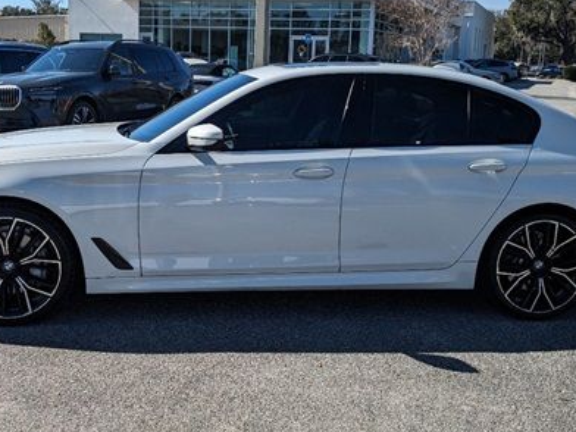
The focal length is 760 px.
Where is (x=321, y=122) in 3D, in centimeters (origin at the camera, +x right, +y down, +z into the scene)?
(21, -59, 476)

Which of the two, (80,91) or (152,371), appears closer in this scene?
(152,371)

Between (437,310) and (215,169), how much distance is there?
71.0 inches

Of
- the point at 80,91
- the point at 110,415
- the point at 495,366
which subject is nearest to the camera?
the point at 110,415

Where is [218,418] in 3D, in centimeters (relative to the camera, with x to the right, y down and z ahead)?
(-33, 96, 363)

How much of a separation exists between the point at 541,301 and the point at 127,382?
2.69 m

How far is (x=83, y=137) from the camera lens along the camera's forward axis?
16.7ft

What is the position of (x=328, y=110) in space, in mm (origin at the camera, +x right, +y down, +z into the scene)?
(255, -665, 4787)

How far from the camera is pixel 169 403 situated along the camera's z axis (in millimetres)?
3749

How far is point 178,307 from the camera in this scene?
5041 mm

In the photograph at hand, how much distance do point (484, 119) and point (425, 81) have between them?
455 mm

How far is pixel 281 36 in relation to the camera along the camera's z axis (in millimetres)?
45240

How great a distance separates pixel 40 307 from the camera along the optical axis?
15.2 feet

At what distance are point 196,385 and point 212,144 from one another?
142 centimetres

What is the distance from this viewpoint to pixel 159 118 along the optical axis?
5.15 metres

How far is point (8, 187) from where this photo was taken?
448 centimetres

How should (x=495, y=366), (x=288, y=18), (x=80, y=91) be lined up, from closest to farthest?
(x=495, y=366), (x=80, y=91), (x=288, y=18)

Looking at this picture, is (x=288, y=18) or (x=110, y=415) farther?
(x=288, y=18)

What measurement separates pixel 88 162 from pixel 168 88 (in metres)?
9.57

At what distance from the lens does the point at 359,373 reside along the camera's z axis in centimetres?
412

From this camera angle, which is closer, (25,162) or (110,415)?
(110,415)

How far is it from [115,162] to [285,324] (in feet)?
4.78

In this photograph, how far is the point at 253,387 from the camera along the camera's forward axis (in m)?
3.95
